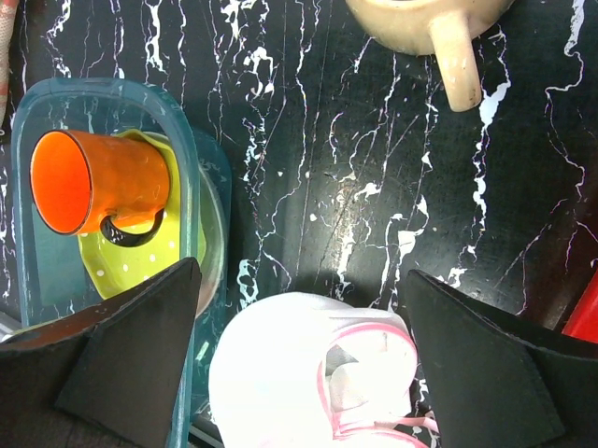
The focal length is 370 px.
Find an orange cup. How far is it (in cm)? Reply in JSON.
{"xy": [117, 175], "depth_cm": 30.0}
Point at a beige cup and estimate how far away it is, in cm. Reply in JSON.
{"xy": [412, 27], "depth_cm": 18.5}
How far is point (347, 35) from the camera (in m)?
0.28
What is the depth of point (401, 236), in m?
0.28
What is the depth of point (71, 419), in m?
0.07
